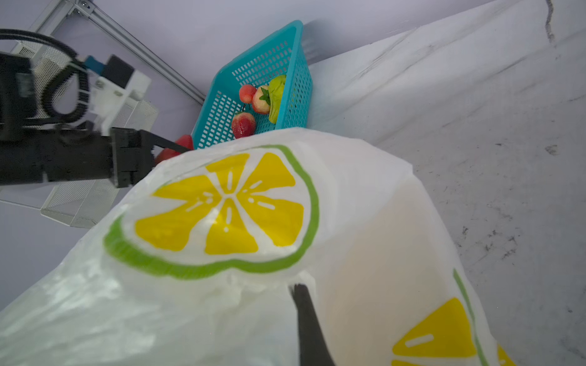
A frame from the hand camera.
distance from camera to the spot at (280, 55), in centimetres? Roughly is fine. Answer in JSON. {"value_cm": 42}
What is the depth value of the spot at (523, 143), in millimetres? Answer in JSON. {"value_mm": 219}
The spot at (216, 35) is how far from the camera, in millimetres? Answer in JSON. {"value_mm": 515}
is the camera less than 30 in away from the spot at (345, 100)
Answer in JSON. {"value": true}
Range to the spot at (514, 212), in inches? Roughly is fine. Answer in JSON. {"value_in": 8}
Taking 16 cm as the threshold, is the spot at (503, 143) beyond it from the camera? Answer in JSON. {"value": true}
